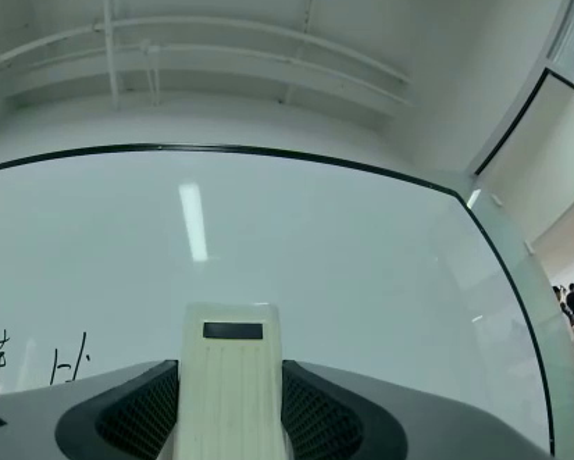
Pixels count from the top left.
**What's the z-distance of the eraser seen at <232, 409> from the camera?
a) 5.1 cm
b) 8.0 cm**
b)

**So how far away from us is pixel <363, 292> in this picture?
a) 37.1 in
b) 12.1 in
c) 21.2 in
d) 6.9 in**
d)

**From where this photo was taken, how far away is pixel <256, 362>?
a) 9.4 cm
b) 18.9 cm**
a)

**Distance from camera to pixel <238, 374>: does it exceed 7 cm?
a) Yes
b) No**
a)

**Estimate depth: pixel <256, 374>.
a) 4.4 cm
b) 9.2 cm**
b)

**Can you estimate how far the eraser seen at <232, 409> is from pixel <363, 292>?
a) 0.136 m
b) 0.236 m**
a)

